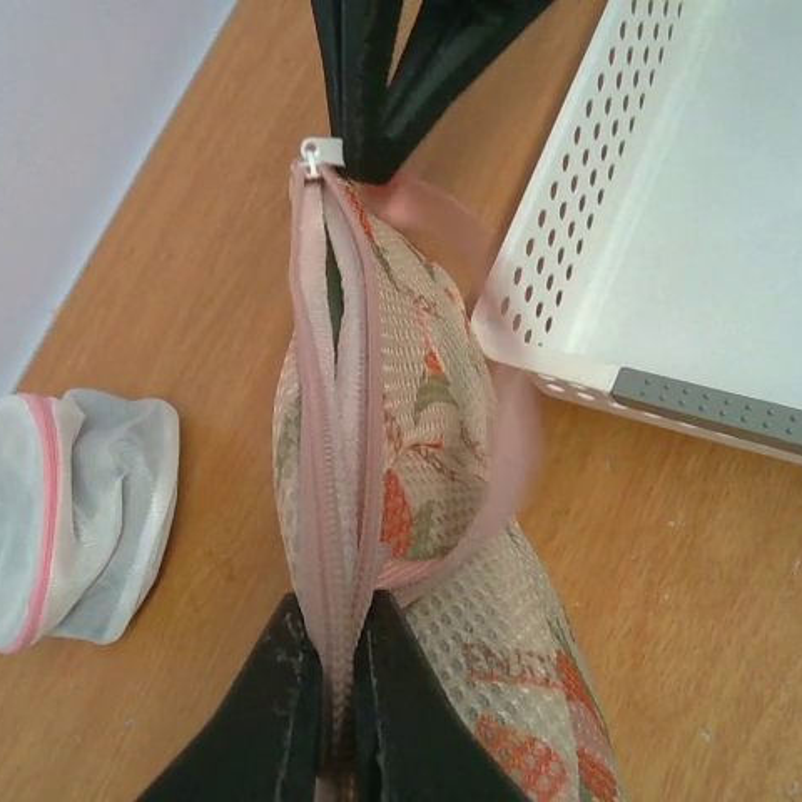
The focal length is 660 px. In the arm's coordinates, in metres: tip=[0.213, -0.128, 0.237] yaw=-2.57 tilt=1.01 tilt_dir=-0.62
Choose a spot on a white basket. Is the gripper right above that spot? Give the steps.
White basket: pixel (680, 283)
Going straight down, the gripper lands at: (618, 683)
Error right in the picture ≈ 0.061 m
Error up in the picture ≈ 0.180 m
Picture right, in the arm's axes = (cos(yaw), sin(yaw)) = (cos(-2.57), sin(-2.57)) = (-0.841, -0.541)
Picture up, in the arm's axes = (-sin(yaw), cos(yaw)) = (0.541, -0.841)
Move = error right × picture right + error up × picture up = 0.061 × (-0.841, -0.541) + 0.180 × (0.541, -0.841) = (0.046, -0.184) m
New position = tip + move = (0.213, -0.128) + (0.046, -0.184) = (0.259, -0.312) m
Length of the move = √(0.046² + (-0.184)²) = 0.190 m
Lined up (within 0.02 m)? 0.190 ≥ 0.02, so no
